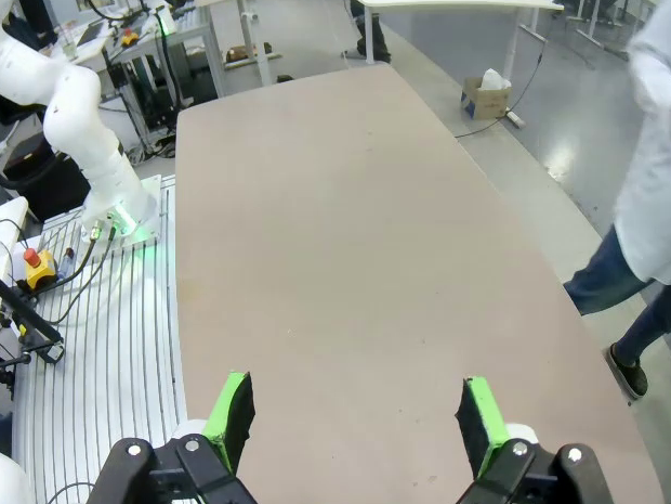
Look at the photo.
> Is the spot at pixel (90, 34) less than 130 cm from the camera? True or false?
False
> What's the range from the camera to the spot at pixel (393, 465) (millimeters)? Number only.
421
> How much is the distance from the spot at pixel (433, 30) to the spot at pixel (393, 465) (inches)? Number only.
156.3
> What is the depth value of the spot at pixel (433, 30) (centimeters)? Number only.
337.8
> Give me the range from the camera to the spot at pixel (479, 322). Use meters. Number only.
0.530
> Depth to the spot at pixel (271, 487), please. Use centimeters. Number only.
41.3
